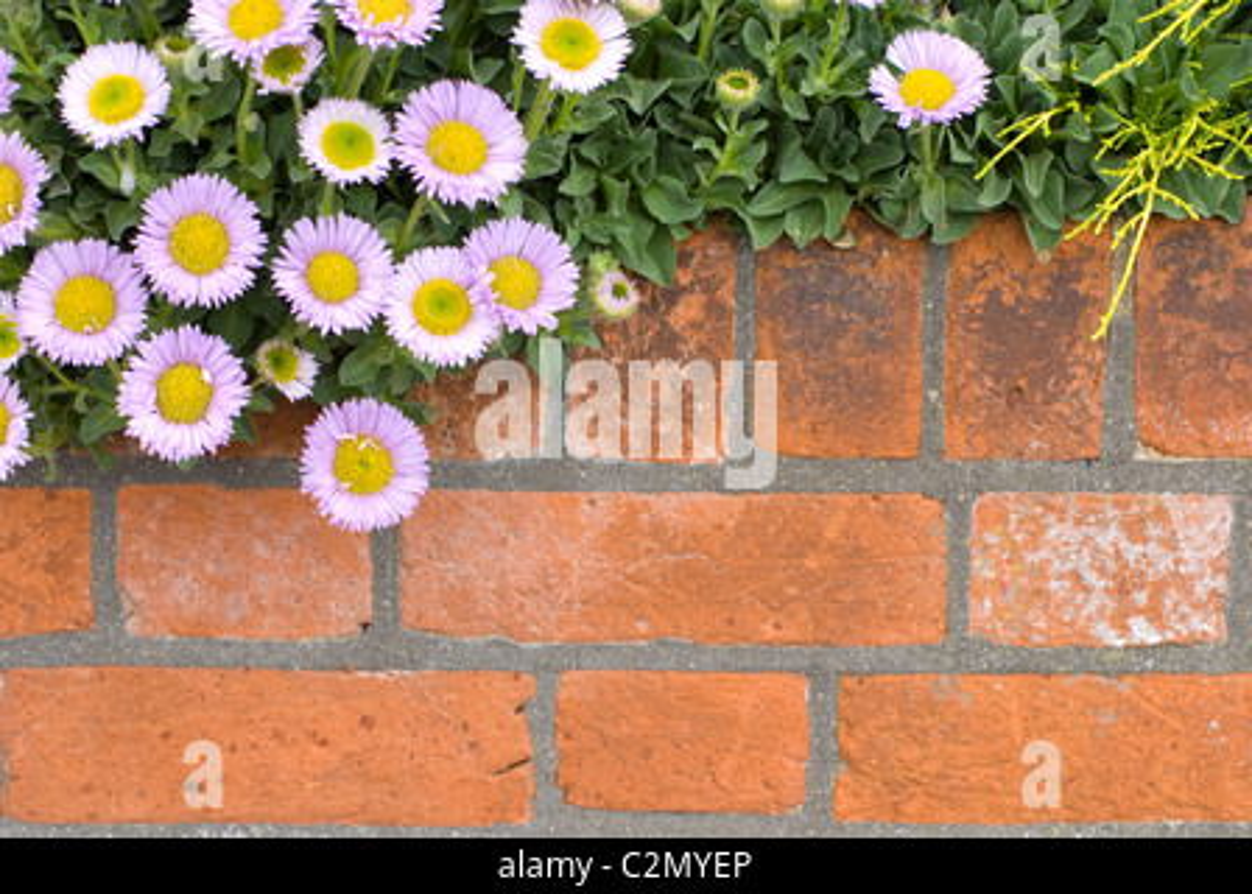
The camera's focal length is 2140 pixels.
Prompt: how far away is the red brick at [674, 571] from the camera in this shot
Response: 87.9 cm

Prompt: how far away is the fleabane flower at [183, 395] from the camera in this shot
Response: 78.1 cm

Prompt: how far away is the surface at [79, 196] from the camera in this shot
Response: 81.6 cm

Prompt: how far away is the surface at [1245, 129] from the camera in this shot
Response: 83.3 cm

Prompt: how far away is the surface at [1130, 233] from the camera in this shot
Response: 85.0 cm

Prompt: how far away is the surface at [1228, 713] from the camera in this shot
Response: 88.9 cm

